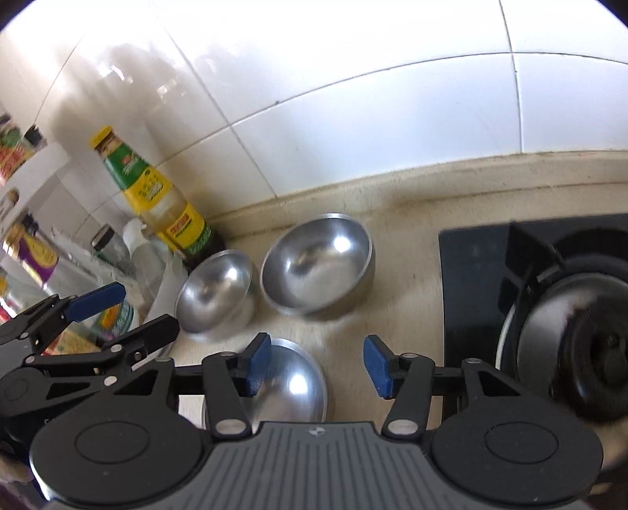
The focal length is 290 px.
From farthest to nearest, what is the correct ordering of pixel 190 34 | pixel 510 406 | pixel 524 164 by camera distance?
pixel 524 164
pixel 190 34
pixel 510 406

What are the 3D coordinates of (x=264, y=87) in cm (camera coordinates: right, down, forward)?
(-5.5, -19.8, 26.7)

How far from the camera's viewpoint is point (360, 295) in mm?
248

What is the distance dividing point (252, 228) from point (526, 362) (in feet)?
1.270

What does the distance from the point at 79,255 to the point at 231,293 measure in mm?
218

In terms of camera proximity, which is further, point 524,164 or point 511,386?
point 524,164

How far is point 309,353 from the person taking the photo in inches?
10.91

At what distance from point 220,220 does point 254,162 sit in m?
0.121

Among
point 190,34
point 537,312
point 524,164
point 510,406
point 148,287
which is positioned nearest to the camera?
point 510,406

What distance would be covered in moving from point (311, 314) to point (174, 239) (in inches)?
9.79

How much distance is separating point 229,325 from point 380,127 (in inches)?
10.27

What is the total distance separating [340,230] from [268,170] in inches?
5.69

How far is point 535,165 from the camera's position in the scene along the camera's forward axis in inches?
9.78

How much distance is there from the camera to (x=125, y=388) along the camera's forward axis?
6.7 centimetres

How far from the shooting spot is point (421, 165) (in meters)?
0.310

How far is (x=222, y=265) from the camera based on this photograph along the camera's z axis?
13.47 inches

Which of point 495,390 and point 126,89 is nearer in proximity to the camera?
point 495,390

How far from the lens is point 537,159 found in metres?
0.245

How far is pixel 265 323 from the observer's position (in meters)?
0.323

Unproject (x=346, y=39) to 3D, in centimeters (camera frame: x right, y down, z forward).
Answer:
(2.9, -22.0, 21.1)

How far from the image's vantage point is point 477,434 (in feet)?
0.160

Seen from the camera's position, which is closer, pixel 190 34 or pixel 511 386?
pixel 511 386

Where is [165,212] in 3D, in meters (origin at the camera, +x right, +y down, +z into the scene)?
(-0.200, -0.079, 0.349)
